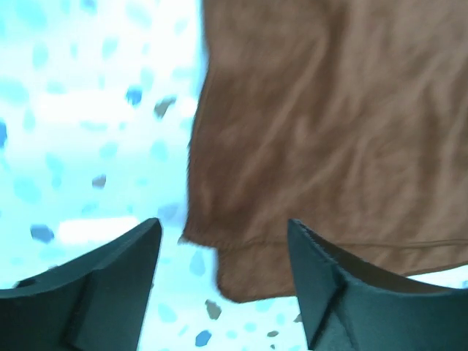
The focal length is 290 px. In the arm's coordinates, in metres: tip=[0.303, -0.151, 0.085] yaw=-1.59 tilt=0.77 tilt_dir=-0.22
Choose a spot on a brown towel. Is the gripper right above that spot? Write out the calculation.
Brown towel: at (332, 126)
Spot straight below the gripper: (209, 201)
Error right in the image ≈ 0.098 m
Error up in the image ≈ 0.059 m
Image right, in the arm's axes = (cos(yaw), sin(yaw)) = (cos(-1.59), sin(-1.59)) = (-0.019, -1.000)
Image up, in the arm's axes = (-sin(yaw), cos(yaw)) = (1.000, -0.019)
Move = error right · image right + error up · image up = 0.098 · (-0.019, -1.000) + 0.059 · (1.000, -0.019) = (0.057, -0.099) m
Target = tip + move = (0.303, -0.151) + (0.057, -0.099) = (0.360, -0.250) m
Length of the move = √(0.057² + (-0.099)²) = 0.114 m
Lined up (within 0.02 m)? 0.114 ≥ 0.02, so no
